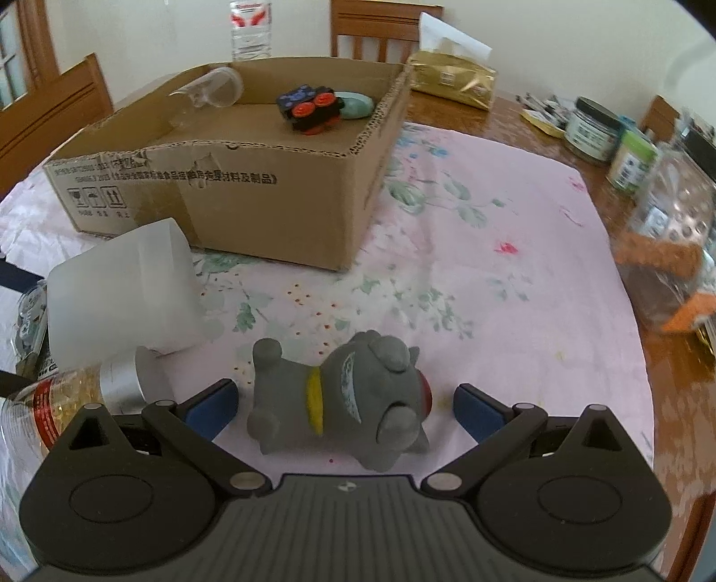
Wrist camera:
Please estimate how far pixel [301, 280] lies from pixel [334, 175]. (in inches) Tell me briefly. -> The actual distance between pixel [301, 280] and pixel [334, 175] is close to 2.8 inches.
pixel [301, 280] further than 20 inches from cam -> no
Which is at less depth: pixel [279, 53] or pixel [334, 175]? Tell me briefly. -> Looking at pixel [279, 53] and pixel [334, 175], the camera sits closer to pixel [334, 175].
